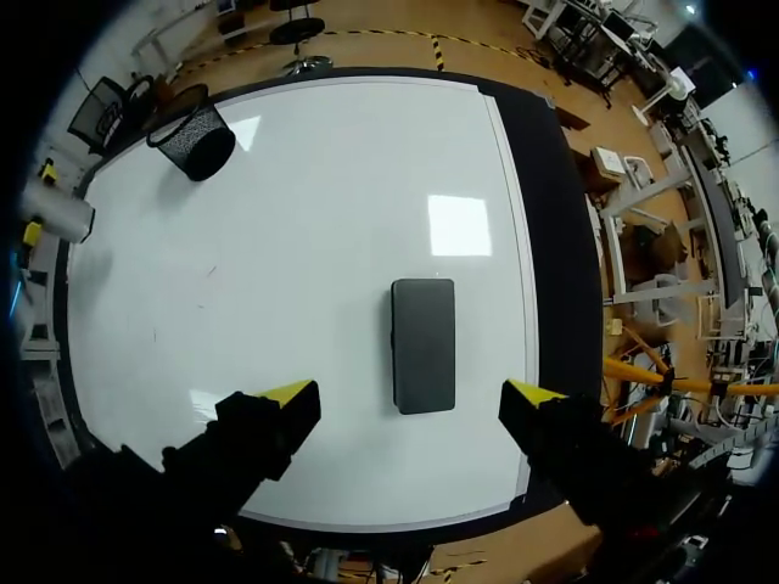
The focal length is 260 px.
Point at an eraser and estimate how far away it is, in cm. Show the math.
Location: (425, 344)
Opposite edges: (391, 346), (454, 346)
Span in the image = 454 - 391 = 63 px
Real span ~ 4.8 cm
Depth = focal length * real span / span in the image = 260 * 4.8 / 63 = 19.8 cm
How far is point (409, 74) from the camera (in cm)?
26.9
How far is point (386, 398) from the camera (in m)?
0.22
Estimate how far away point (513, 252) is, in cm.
25.3
